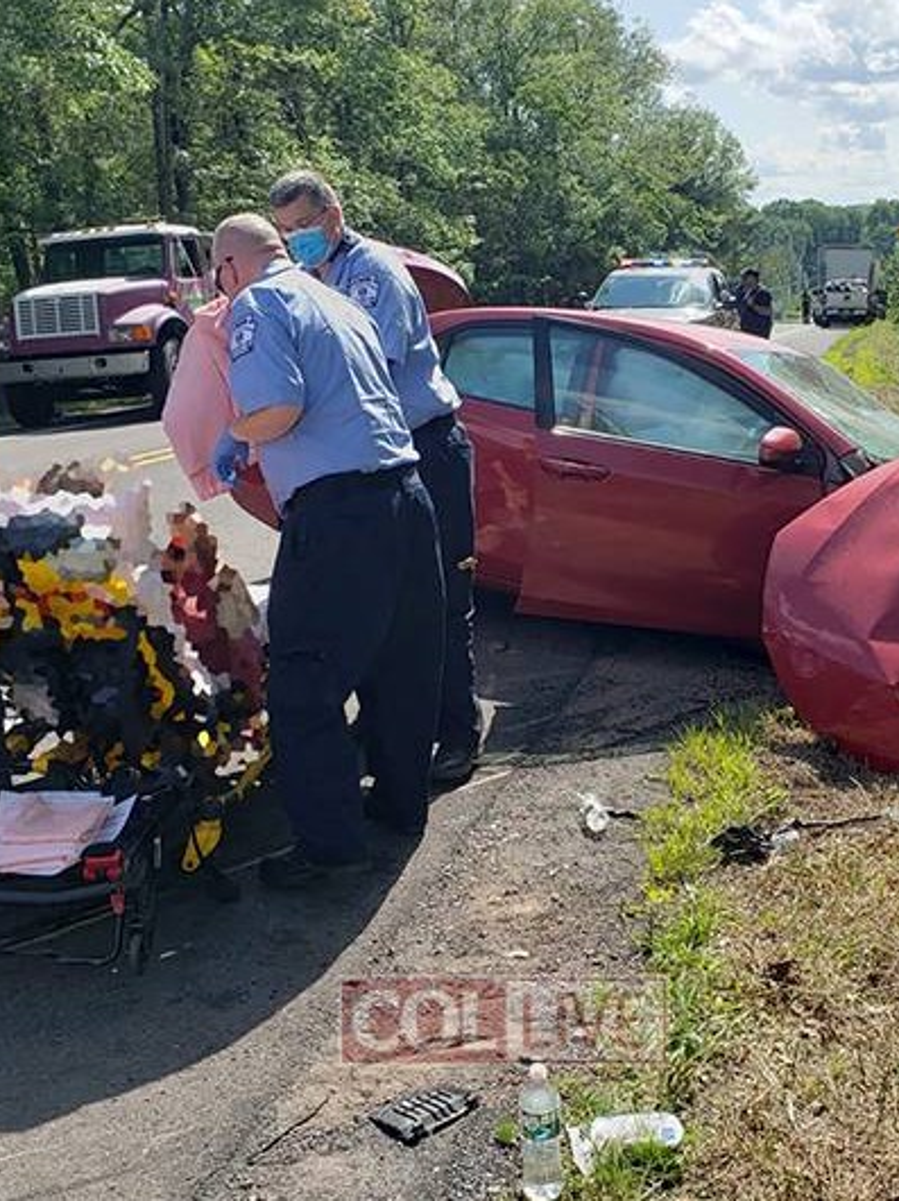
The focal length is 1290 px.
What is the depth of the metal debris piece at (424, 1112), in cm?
302.1
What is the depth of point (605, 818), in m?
4.629
